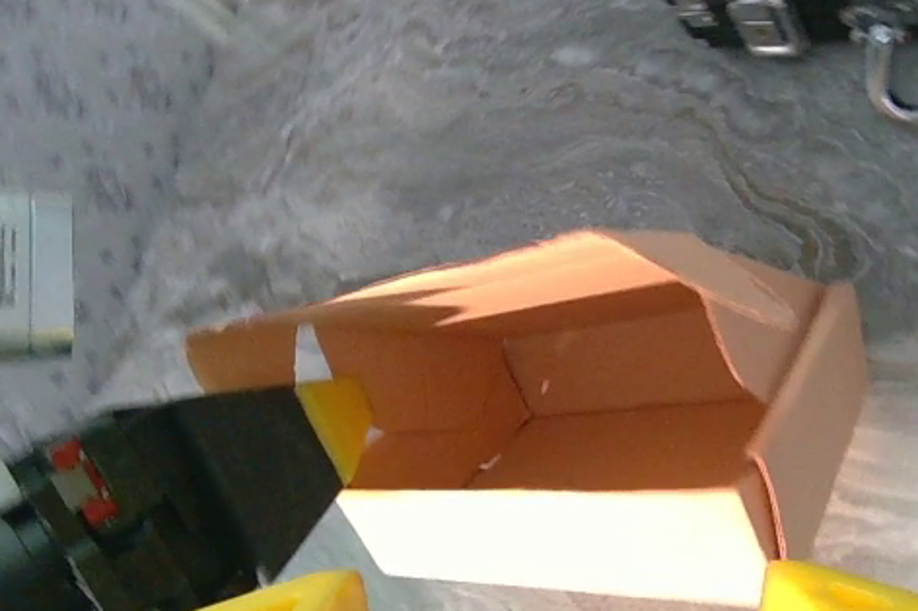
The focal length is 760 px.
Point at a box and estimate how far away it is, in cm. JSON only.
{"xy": [574, 415], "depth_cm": 32.5}
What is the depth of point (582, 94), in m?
0.41
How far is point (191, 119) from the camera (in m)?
0.76
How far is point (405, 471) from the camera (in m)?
0.28
